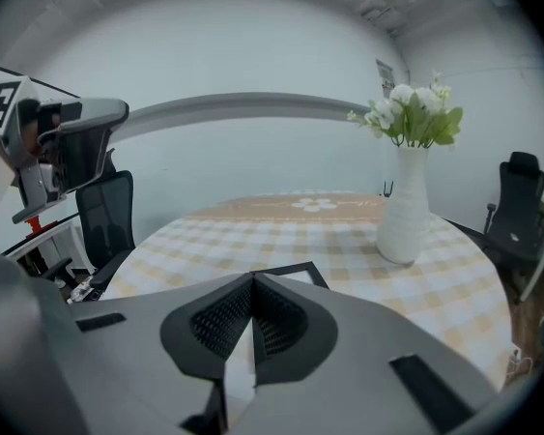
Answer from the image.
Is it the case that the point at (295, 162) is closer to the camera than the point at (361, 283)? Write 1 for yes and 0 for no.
0
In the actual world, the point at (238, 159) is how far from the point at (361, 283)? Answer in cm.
That's roughly 124.4cm.
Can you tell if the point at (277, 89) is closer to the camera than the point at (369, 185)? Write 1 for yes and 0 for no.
1
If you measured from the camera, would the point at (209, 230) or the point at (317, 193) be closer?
The point at (209, 230) is the nearer one.
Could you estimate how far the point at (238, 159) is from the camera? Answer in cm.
The depth is 119.9cm.
